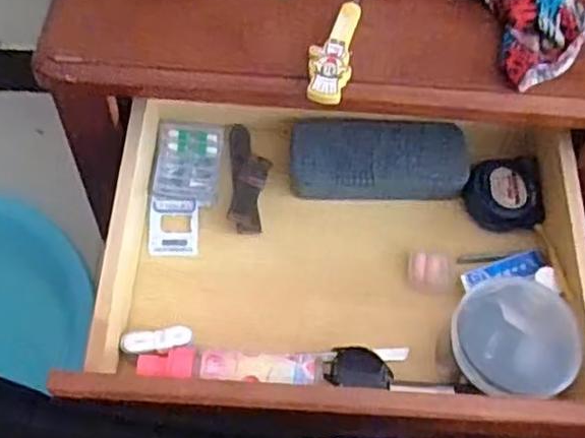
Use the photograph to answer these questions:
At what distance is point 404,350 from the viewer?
0.57 m

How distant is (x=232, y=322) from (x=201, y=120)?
0.20 metres

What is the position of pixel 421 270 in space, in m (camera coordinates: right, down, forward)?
(0.110, 0.044, 0.592)

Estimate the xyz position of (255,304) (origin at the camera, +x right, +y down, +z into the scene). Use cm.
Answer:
(-3.0, 7.1, 57.7)

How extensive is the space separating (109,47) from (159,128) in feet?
0.47

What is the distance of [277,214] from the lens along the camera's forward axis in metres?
0.61

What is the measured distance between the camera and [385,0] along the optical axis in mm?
551

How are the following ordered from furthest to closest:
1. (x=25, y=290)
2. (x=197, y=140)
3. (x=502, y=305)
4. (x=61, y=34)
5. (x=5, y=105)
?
(x=5, y=105)
(x=25, y=290)
(x=197, y=140)
(x=502, y=305)
(x=61, y=34)

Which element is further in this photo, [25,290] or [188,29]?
[25,290]

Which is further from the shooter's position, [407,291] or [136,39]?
[407,291]

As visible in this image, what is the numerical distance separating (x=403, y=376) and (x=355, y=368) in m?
0.04

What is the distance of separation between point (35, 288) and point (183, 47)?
1.585 feet

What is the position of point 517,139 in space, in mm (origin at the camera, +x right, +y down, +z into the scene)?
(203, -72, 631)

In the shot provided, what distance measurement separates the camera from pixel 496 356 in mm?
544

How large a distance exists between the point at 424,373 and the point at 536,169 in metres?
0.21

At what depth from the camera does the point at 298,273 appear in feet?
1.96

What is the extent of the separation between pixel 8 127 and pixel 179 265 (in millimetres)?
843

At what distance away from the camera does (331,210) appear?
623 mm

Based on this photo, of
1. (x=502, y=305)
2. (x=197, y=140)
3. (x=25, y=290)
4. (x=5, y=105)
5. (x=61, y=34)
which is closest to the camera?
(x=61, y=34)

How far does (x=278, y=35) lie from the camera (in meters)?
0.52

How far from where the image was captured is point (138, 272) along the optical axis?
0.58 meters

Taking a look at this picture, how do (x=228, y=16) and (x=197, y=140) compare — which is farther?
(x=197, y=140)

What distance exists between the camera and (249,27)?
20.70 inches
